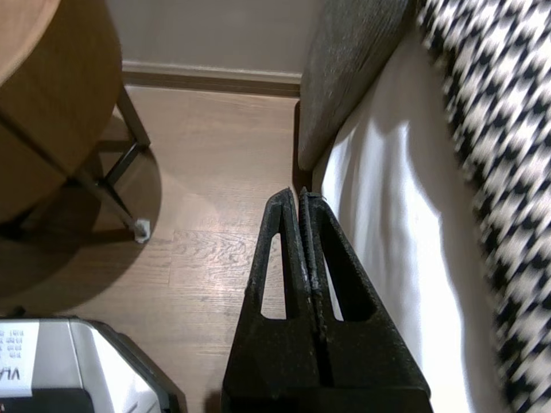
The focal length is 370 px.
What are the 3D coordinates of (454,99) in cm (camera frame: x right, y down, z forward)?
(13.3, -8.0, 28.3)

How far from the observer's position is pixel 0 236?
80.9cm

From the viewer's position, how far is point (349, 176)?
0.447 m

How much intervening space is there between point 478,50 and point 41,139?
0.367 meters

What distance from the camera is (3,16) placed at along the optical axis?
29.8 centimetres

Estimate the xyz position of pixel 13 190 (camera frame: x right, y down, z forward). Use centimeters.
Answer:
(-25.6, -1.5, 34.3)

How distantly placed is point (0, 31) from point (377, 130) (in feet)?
1.137

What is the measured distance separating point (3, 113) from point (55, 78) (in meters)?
0.056

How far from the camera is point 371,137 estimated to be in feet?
1.260

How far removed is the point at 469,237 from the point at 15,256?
35.84 inches

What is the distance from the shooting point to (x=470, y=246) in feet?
0.904

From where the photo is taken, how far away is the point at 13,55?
0.282 metres

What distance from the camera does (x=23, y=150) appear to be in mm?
320

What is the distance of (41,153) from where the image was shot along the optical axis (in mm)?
341

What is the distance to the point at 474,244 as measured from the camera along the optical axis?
274mm

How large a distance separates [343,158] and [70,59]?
0.324 m

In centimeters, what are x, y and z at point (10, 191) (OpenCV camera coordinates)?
(-25.6, -1.4, 33.9)

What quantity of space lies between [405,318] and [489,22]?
227mm
